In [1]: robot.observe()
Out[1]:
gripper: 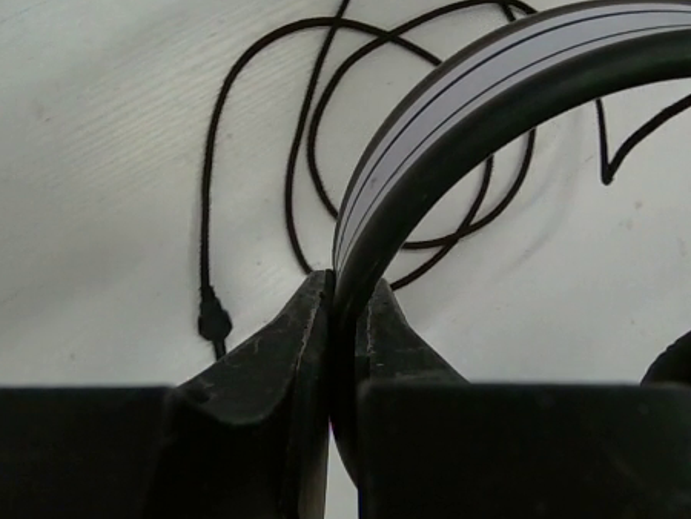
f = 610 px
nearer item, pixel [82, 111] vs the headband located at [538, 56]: headband located at [538, 56]
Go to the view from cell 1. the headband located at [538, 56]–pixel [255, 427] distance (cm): 9.0
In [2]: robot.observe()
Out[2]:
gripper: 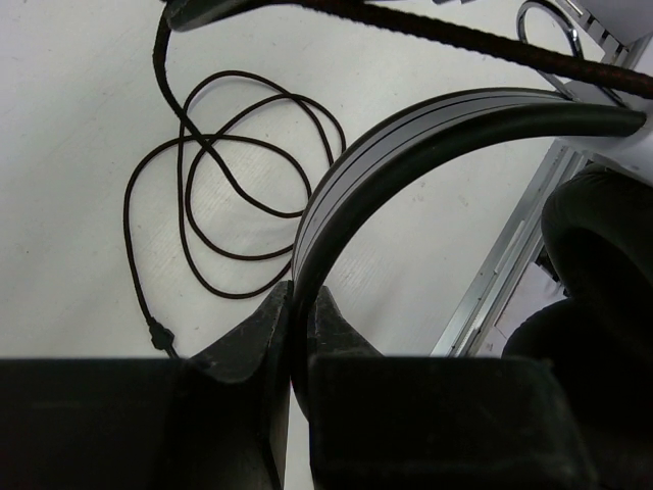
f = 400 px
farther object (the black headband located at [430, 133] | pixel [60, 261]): pixel [60, 261]
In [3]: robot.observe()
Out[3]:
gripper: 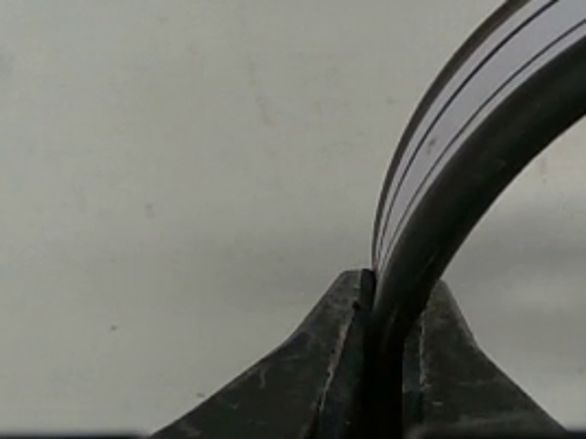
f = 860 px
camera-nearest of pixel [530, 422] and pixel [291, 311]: pixel [530, 422]
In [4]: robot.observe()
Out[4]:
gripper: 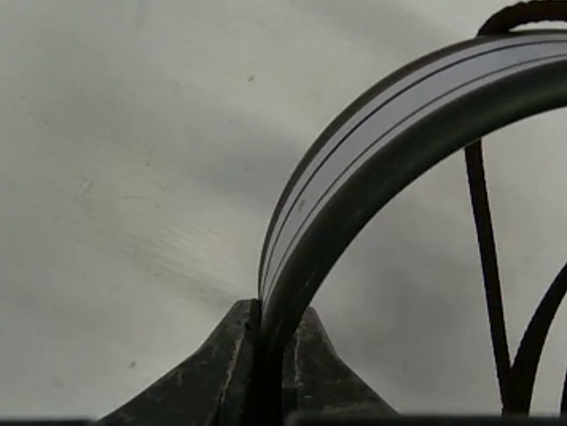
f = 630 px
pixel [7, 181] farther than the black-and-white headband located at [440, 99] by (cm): 14.3
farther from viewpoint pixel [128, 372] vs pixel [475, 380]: pixel [475, 380]
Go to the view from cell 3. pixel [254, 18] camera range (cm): 37.7
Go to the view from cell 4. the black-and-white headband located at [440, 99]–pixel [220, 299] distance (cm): 18.5
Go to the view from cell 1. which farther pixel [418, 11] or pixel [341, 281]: pixel [418, 11]
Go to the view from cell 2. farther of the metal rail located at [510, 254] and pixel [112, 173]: metal rail located at [510, 254]
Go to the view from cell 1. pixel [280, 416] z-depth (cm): 6.8
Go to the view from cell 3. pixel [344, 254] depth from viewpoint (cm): 36.0
